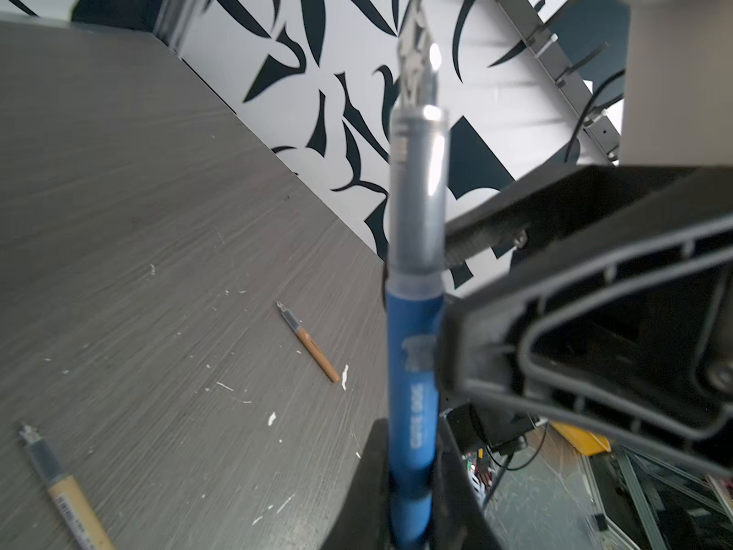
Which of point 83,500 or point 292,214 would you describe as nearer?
point 83,500

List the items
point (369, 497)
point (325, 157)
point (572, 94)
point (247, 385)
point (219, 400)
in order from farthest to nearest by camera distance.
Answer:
point (325, 157) > point (572, 94) > point (247, 385) > point (219, 400) > point (369, 497)

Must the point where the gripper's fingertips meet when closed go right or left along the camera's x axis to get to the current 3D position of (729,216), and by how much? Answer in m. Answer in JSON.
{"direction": "right", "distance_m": 0.053}

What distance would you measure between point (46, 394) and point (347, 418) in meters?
0.265

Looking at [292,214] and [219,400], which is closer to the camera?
[219,400]

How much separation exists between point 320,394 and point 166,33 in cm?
65.6

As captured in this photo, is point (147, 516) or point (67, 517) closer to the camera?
point (67, 517)

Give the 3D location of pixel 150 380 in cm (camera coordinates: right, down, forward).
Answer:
(-18.4, 8.4, 29.9)

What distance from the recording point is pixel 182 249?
38.4 cm

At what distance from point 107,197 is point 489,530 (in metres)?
0.441

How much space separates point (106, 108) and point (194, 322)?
0.291 m

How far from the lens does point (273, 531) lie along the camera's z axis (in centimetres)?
29.3

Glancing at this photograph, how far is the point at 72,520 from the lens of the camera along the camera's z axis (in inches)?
9.04

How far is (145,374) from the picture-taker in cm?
29.9

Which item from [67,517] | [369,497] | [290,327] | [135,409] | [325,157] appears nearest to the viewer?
[369,497]

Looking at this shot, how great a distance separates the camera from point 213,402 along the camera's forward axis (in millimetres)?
320

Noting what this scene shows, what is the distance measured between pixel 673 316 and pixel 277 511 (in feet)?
1.120

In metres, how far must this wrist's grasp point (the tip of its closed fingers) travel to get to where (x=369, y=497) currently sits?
0.029

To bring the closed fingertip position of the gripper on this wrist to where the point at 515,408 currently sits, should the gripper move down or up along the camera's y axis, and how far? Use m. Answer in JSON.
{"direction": "up", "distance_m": 0.023}

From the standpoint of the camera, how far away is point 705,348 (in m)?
0.062

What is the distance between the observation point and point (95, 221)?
13.48 inches

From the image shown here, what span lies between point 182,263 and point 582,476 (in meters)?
0.933

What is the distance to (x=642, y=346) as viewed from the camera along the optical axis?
72 mm

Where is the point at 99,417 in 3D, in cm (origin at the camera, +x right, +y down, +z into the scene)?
(-19.9, 10.0, 26.8)

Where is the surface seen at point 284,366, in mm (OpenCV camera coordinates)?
(-93, 100, 385)

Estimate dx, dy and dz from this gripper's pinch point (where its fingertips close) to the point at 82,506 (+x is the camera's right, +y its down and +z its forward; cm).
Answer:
(-19.4, 9.3, 13.9)

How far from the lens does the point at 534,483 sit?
570 mm
